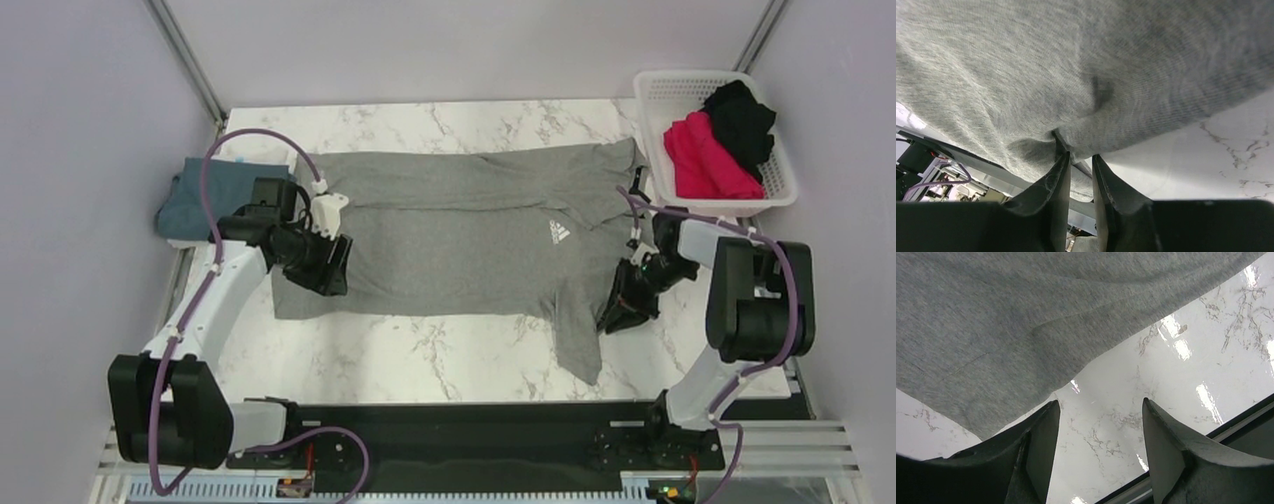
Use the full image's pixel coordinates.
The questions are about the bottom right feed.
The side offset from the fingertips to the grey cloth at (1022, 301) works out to 6.6 centimeters to the left.
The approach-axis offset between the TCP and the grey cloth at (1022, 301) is 10.1 centimeters.
